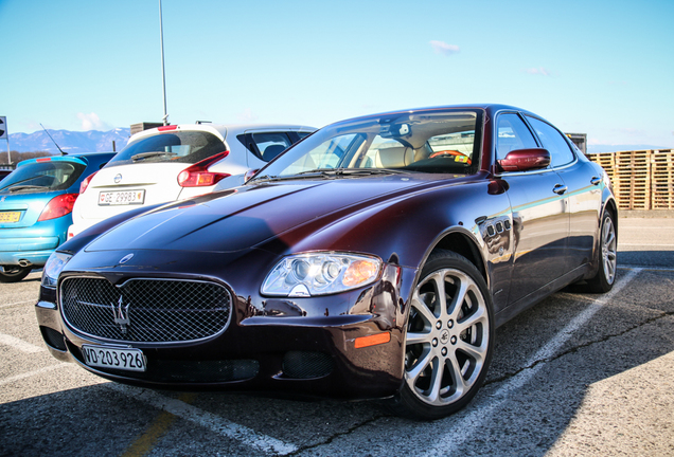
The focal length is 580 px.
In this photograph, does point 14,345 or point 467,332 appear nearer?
point 467,332

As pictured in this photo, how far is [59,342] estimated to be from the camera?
2.74 metres

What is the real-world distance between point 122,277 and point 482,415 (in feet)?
5.38

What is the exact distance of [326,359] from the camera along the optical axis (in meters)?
2.12

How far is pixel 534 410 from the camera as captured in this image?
8.36 feet

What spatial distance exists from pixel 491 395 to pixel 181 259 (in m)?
1.58

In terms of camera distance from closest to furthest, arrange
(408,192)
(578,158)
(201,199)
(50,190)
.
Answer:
(408,192) → (201,199) → (578,158) → (50,190)

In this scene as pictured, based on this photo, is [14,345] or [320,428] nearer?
[320,428]

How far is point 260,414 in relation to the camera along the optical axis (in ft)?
8.60

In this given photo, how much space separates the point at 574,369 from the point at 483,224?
0.97 m

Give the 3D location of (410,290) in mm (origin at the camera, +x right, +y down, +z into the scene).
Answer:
(289, 243, 2270)

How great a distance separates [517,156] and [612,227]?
244cm

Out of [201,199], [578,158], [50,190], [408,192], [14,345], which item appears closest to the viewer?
[408,192]

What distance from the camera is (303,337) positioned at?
2.09m

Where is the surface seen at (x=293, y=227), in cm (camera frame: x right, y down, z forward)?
(-18, 0, 242)

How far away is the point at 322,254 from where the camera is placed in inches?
87.0

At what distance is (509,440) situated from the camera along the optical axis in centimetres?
227

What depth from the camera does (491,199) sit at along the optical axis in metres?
3.02

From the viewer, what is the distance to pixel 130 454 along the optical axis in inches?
88.8

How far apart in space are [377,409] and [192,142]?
12.5 feet

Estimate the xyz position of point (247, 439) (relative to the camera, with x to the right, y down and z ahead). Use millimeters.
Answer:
(-363, 856, 2344)

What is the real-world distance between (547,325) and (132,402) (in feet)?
9.05
